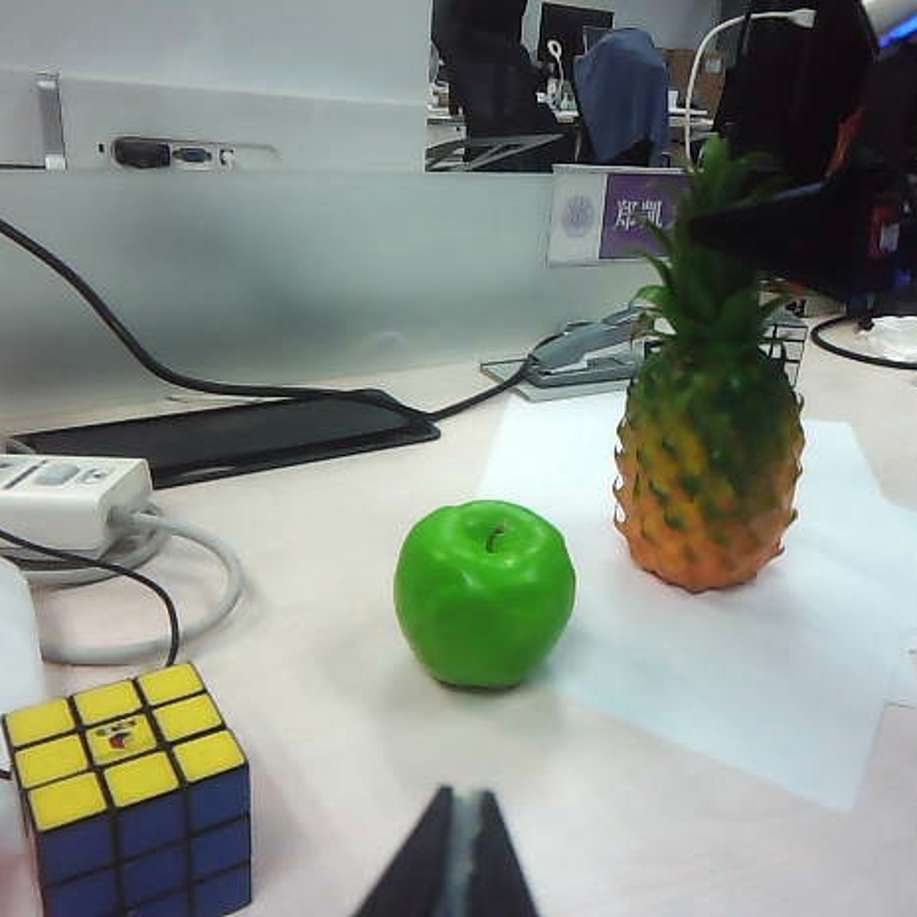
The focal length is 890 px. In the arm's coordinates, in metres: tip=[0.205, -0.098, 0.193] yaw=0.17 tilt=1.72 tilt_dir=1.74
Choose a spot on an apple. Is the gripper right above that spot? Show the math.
Apple: at (485, 589)
Going straight down, the gripper lands: below the picture
Error right in the picture: about -0.017 m
Error up in the picture: about 0.242 m
Picture right, in the arm's axes = (cos(yaw), sin(yaw)) = (cos(0.17), sin(0.17)) = (0.986, 0.169)
Picture up, in the arm's axes = (-sin(yaw), cos(yaw)) = (-0.169, 0.986)
Move = error right * picture right + error up * picture up = -0.017 * (0.986, 0.169) + 0.242 * (-0.169, 0.986) = (-0.058, 0.236) m
New position = tip + move = (0.205, -0.098) + (-0.058, 0.236) = (0.147, 0.138) m
Length of the move = sqrt((-0.058)^2 + 0.236^2) = 0.243 m
Lined up (within 0.02 m)? 0.243 >= 0.02, so no
